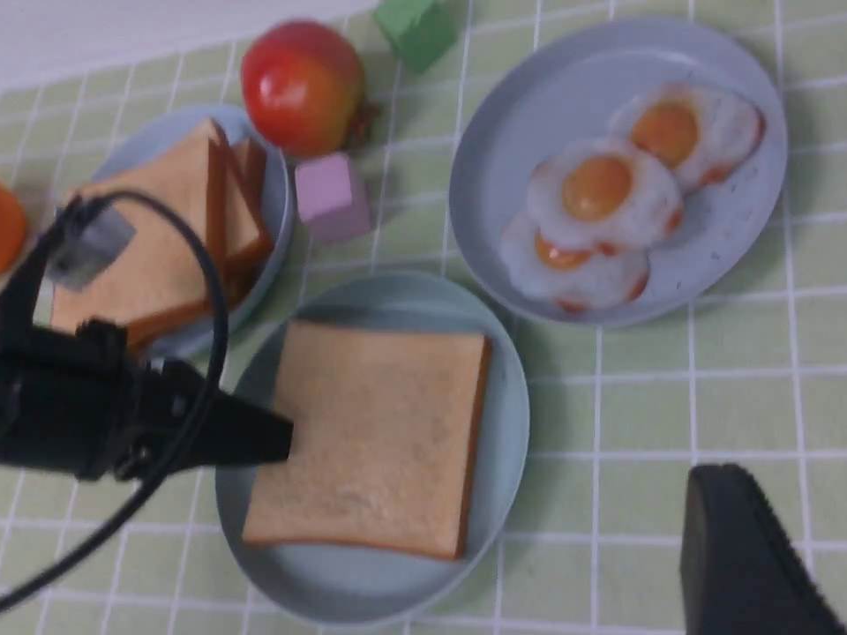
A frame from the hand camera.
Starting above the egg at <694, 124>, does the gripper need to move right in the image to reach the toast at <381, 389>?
No.
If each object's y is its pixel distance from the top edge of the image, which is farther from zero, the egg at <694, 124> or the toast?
The toast.
